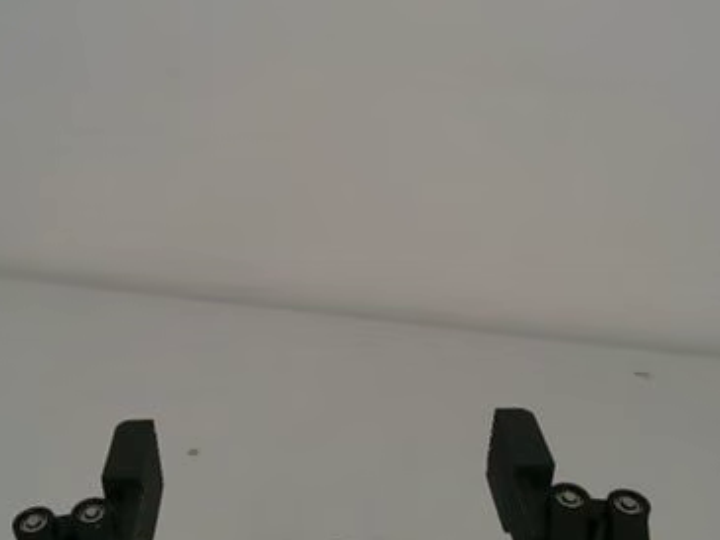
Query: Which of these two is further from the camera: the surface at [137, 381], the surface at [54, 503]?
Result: surface at [137, 381]
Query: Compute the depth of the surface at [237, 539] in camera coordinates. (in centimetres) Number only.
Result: 32
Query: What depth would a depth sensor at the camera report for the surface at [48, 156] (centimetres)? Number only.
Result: 47
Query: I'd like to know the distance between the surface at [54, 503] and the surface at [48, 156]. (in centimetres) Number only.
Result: 23
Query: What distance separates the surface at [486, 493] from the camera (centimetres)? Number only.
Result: 35
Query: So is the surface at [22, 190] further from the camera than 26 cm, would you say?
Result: yes
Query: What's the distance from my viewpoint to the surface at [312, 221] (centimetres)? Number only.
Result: 46
